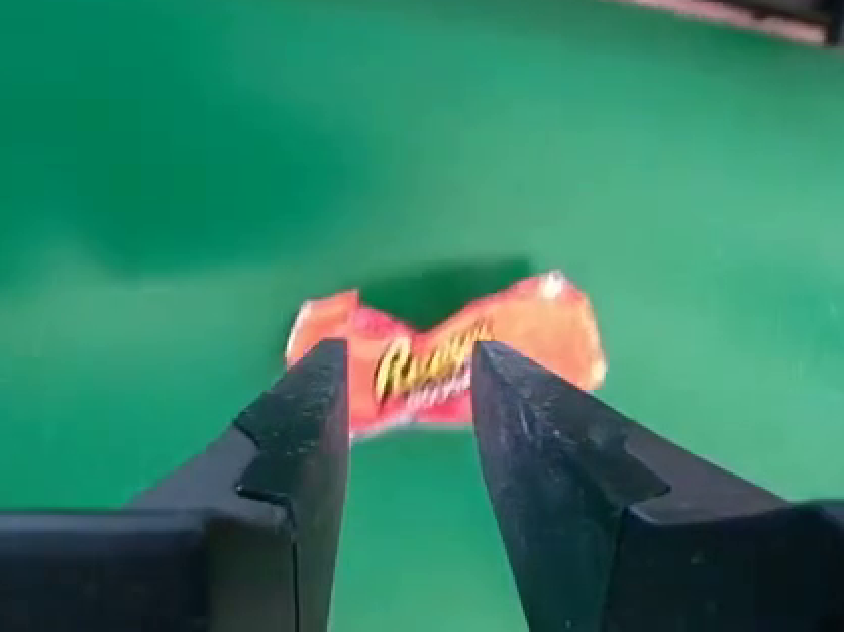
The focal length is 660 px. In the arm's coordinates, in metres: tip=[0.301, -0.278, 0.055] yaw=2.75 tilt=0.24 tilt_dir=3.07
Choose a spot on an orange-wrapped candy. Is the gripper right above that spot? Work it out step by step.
Orange-wrapped candy: at (410, 366)
Going straight down, the gripper lands at: (354, 279)
Gap right in the picture ≈ 0.010 m
Gap up in the picture ≈ -0.017 m
Picture right, in the arm's axes = (cos(yaw), sin(yaw)) = (cos(2.75), sin(2.75)) = (-0.924, 0.382)
Picture up, in the arm's axes = (-sin(yaw), cos(yaw)) = (-0.382, -0.924)
Move = gap right × picture right + gap up × picture up = 0.010 × (-0.924, 0.382) + (-0.017) × (-0.382, -0.924) = (-0.003, 0.020) m
New position = tip + move = (0.301, -0.278) + (-0.003, 0.020) = (0.298, -0.258) m
Length of the move = √((-0.003)² + 0.020²) = 0.02022 m
Lined up (within 0.02 m)? 0.02022 ≥ 0.02, so no
